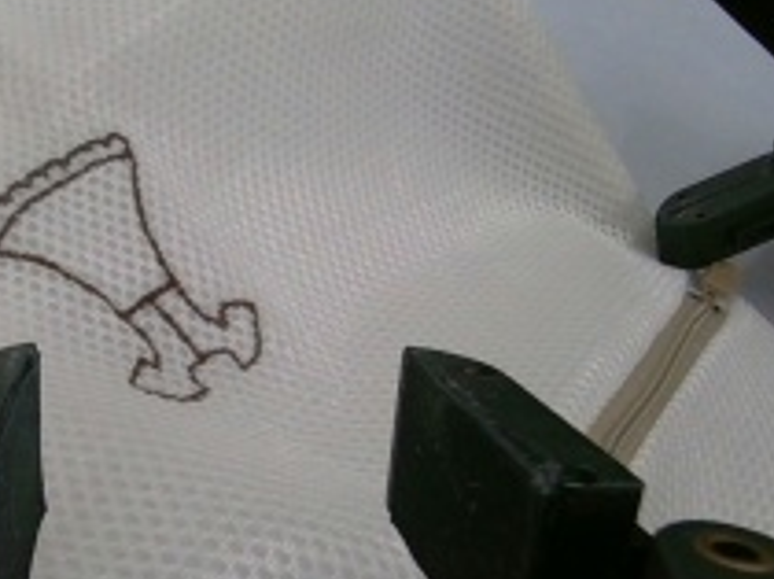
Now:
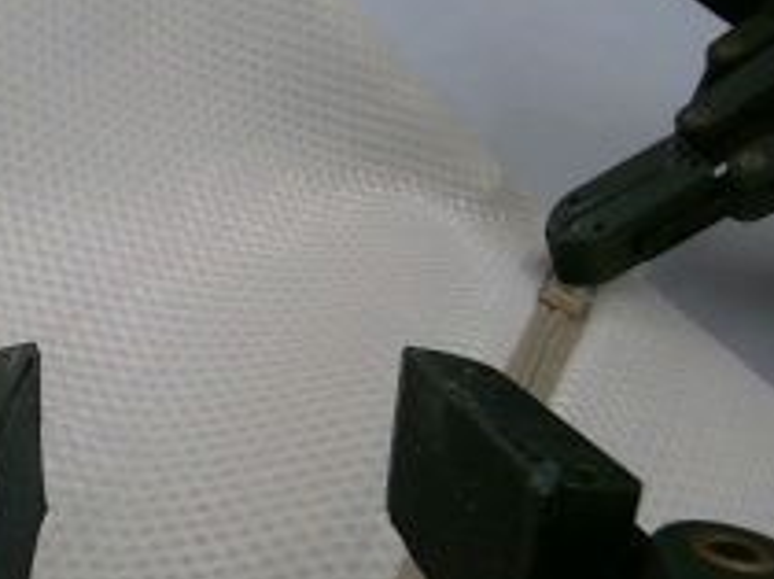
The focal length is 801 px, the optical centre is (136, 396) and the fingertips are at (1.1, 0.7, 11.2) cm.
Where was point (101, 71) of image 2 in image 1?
[344, 62]
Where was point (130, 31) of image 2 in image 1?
[370, 35]
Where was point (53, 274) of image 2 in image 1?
[290, 216]
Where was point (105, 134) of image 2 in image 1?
[340, 113]
